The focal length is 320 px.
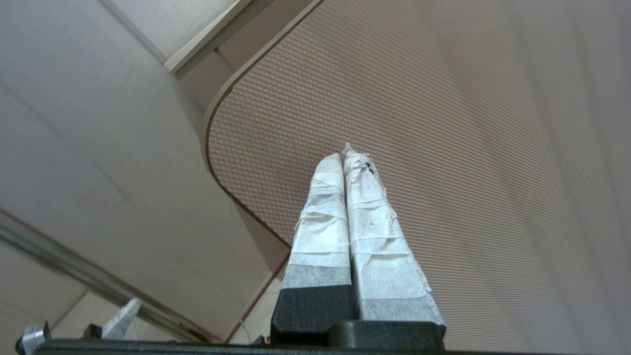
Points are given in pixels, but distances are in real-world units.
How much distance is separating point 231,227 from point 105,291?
1.670 ft

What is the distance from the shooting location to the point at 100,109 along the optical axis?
1015 mm

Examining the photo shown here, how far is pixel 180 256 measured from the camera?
1280 millimetres

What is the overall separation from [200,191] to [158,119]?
12.49 inches

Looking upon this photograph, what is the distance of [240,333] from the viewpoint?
152.1 cm

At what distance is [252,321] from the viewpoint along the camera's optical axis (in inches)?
60.08

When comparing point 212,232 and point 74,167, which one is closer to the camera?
point 74,167

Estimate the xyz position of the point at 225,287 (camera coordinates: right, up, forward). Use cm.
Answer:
(-41.7, -48.7, 142.8)

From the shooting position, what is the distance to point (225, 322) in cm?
147.4

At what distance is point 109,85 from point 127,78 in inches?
2.35

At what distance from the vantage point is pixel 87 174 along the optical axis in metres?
1.029

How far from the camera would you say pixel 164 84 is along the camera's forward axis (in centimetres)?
111.6

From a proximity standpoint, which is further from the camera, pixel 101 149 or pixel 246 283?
pixel 246 283

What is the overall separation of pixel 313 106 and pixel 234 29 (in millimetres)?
711

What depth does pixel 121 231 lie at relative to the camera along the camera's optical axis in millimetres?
1129

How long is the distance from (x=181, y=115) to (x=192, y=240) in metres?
0.502

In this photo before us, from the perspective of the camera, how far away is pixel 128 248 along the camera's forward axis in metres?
1.160

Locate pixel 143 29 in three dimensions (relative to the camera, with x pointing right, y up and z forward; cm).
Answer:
(-59.0, 50.6, 106.5)

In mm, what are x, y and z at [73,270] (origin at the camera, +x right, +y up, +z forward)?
(-834, -312, 1076)

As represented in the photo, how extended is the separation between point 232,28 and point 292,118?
0.716 m

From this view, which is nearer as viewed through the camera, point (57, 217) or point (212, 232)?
point (57, 217)
